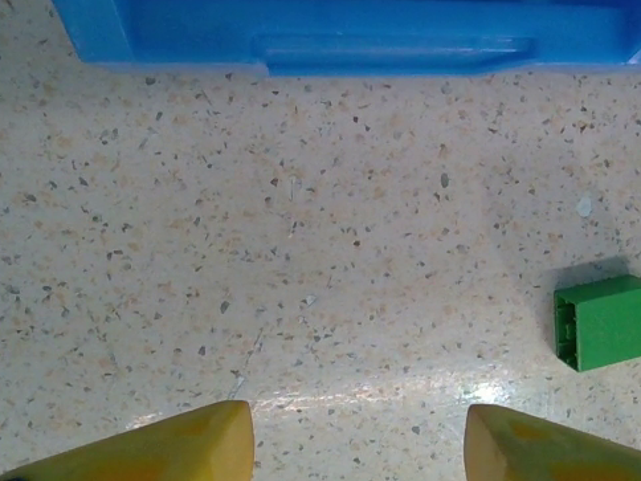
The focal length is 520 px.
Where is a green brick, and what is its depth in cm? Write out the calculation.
Position in the image: (607, 321)
Edges: (598, 281), (616, 361)
Span in pixels = √((616 − 598)² + (361 − 281)²) = 82 px
Physical span ≈ 3.4 cm
Distance from the camera = focal length × physical span / span in pixels = 520 × 3.4 / 82 = 21.6 cm
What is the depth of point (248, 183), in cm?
18.2
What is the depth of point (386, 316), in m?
0.20
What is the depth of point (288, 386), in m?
0.20
